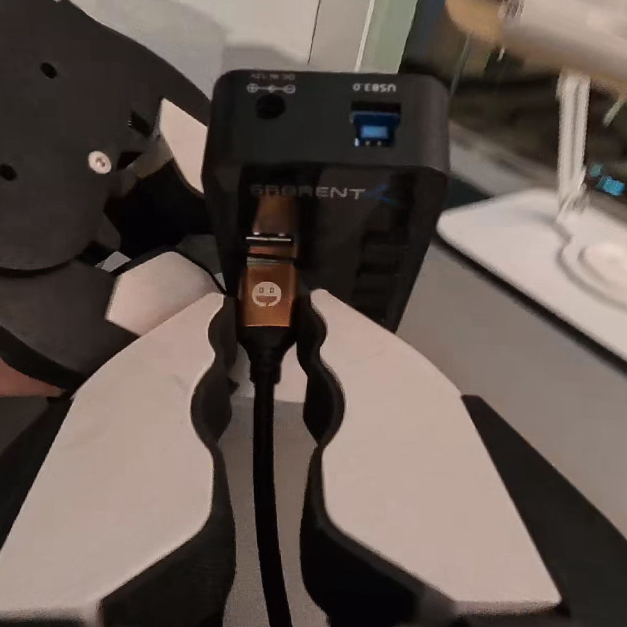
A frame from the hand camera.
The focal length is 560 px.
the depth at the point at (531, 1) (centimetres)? Approximately 30.7 centimetres.
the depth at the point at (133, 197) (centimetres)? Approximately 16.4 centimetres.
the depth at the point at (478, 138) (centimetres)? Approximately 314.2 centimetres.
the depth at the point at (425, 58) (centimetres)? Approximately 366.1 centimetres.
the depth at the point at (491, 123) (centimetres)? Approximately 341.5 centimetres.
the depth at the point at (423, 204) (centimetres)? Approximately 11.7 centimetres.
